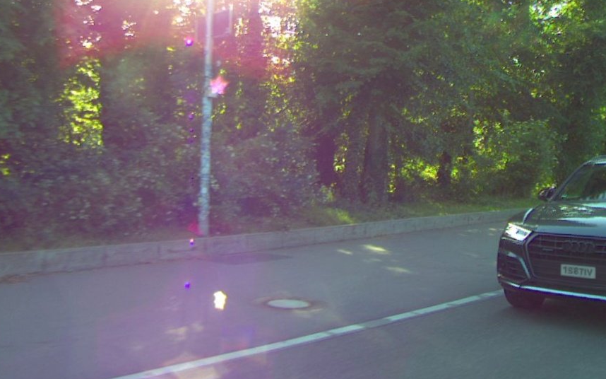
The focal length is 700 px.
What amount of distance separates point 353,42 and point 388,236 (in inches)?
177

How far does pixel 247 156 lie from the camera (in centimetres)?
1367

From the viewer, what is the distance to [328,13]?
55.9 ft

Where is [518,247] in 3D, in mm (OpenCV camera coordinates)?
(2158, 564, 7693)

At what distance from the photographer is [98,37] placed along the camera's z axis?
15.0 metres

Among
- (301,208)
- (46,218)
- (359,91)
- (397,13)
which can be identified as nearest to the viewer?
(46,218)

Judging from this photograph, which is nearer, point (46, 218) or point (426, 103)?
point (46, 218)

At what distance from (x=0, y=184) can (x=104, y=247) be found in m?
1.74

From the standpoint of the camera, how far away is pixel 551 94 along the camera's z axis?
3363 centimetres

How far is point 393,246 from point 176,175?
4274 millimetres

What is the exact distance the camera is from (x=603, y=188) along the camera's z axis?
963cm

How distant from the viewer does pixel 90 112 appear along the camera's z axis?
14693 mm

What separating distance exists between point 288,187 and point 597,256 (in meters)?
7.35

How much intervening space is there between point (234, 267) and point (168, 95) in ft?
21.1

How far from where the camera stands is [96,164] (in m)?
10.7

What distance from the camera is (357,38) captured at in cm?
1709

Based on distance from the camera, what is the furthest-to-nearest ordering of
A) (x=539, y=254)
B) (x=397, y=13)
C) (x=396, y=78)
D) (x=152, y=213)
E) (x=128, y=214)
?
1. (x=396, y=78)
2. (x=397, y=13)
3. (x=152, y=213)
4. (x=128, y=214)
5. (x=539, y=254)

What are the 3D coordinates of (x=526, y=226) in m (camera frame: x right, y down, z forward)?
(2.29, 0.37, 7.86)

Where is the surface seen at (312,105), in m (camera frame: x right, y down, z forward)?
(0.19, -2.07, 18.07)

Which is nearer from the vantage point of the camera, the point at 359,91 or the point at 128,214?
the point at 128,214

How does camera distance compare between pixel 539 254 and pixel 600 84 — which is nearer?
pixel 539 254

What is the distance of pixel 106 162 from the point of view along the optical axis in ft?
36.4

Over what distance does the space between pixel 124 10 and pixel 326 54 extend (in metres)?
5.29
